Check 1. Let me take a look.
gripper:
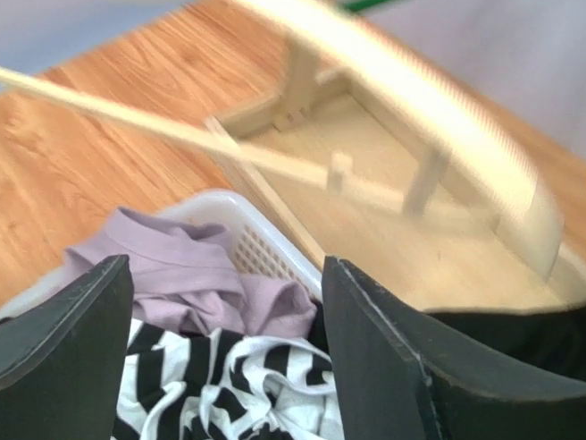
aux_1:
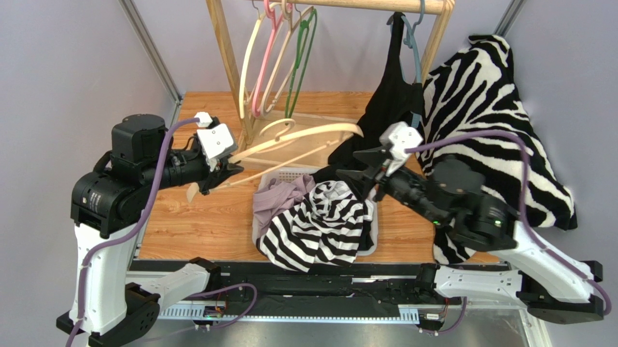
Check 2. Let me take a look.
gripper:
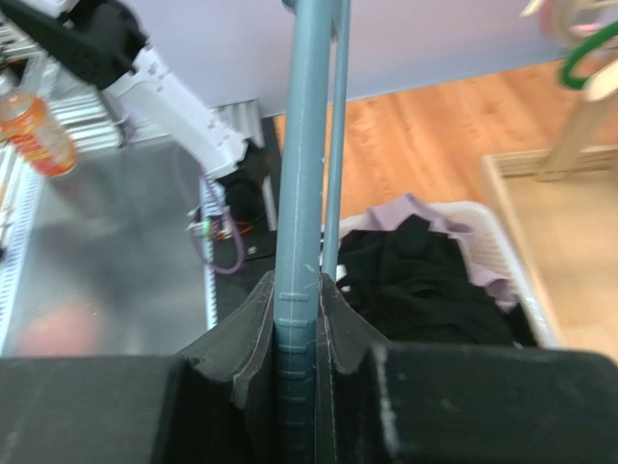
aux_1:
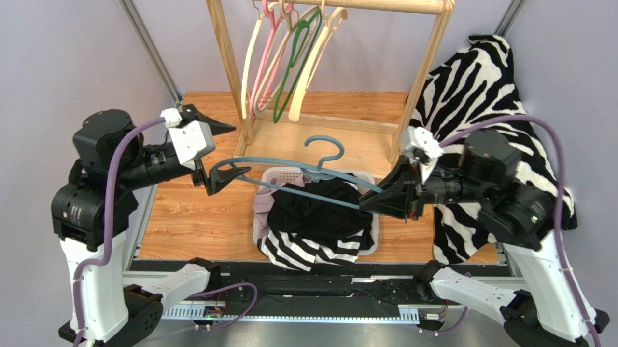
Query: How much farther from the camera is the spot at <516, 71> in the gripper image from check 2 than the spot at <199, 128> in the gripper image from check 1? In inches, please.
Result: 6.2 inches
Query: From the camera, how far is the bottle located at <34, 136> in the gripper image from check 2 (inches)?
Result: 29.5 inches
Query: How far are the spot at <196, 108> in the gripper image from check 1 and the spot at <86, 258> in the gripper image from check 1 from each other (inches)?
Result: 13.7 inches
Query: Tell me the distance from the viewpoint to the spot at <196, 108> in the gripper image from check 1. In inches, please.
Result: 30.2 inches
